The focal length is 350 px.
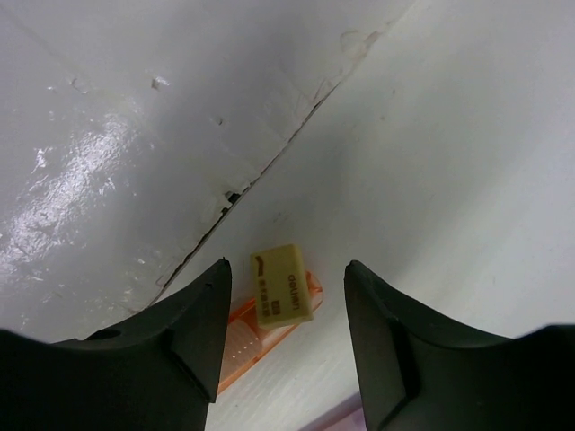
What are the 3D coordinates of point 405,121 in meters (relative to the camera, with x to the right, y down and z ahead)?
(0.052, -0.046, 0.163)

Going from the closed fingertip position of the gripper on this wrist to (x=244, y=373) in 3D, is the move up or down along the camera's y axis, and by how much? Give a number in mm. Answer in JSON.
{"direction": "down", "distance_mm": 53}

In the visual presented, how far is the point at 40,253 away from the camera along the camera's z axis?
14.4 centimetres

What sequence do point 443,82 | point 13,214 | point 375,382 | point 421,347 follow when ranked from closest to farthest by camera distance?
point 421,347 < point 375,382 < point 13,214 < point 443,82

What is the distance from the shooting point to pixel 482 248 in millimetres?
179

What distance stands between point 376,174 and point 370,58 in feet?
0.169

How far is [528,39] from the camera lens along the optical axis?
16.6 cm

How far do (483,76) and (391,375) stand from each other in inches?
5.91

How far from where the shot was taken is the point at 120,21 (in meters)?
0.136

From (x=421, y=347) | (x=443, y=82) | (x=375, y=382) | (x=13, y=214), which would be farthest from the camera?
(x=443, y=82)

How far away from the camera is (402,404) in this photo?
0.074 meters

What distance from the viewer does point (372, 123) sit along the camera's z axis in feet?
0.529

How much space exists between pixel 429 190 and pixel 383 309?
0.095 meters

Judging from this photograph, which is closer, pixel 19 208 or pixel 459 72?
pixel 19 208

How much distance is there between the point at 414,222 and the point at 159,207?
0.118 metres

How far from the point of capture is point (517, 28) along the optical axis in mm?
165

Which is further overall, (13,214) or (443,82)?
(443,82)

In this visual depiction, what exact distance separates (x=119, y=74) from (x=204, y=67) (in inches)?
1.32

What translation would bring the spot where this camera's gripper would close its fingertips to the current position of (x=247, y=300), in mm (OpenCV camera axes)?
(-19, 16, 14)

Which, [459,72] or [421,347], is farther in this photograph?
[459,72]

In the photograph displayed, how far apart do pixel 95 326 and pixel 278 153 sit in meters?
0.110

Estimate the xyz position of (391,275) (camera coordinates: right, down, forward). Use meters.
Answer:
(0.048, 0.027, 0.174)

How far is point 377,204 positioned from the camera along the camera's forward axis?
16.7 centimetres

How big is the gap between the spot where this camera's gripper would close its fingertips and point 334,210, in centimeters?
3.7

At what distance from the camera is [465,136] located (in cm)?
16.9

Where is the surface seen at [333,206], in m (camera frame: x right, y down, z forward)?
(0.018, -0.006, 0.164)

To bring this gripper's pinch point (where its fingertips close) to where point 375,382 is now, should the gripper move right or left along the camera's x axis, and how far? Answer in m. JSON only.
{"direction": "right", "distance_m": 0.025}
